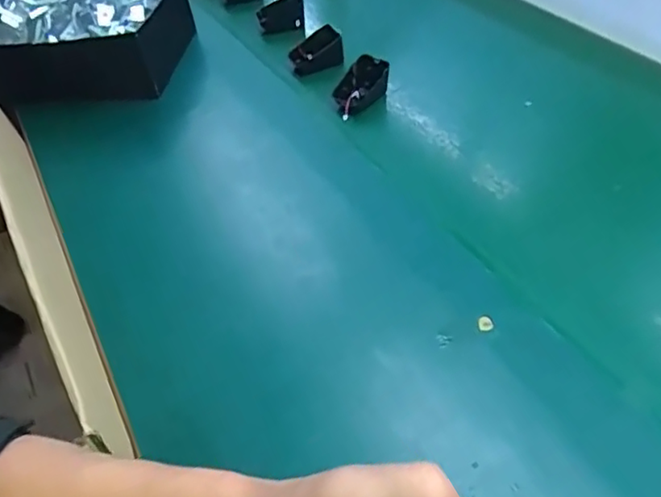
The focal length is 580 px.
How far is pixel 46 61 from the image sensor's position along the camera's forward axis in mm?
677

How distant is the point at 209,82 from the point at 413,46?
690mm

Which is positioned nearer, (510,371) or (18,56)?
(510,371)

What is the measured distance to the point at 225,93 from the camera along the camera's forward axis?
0.718 m

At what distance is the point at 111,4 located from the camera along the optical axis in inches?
28.66

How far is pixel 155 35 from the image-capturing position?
686 millimetres

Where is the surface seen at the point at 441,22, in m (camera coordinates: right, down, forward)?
(0.233, -0.476, 1.223)

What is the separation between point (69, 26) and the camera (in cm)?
69.1

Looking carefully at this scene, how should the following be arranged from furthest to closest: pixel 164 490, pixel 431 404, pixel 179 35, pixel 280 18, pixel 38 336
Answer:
pixel 280 18 → pixel 179 35 → pixel 38 336 → pixel 431 404 → pixel 164 490

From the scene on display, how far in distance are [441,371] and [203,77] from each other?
0.513m

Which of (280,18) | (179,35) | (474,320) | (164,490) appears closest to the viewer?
(164,490)

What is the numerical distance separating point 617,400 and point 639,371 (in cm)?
3.4

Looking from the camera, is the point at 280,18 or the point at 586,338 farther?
the point at 280,18

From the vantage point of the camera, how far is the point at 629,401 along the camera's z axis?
39.3cm

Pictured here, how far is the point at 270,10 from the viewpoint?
821 millimetres

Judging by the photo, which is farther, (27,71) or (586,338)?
(27,71)

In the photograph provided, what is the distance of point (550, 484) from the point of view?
1.159 ft

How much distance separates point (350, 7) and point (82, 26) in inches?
28.98

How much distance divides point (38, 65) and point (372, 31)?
82.1 cm

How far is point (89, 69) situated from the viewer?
0.685 metres

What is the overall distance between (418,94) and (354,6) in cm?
26.0

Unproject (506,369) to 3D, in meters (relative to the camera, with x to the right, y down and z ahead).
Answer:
(0.125, 0.086, 0.414)

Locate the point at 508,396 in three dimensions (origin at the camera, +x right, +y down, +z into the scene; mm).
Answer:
(121, 101, 397)
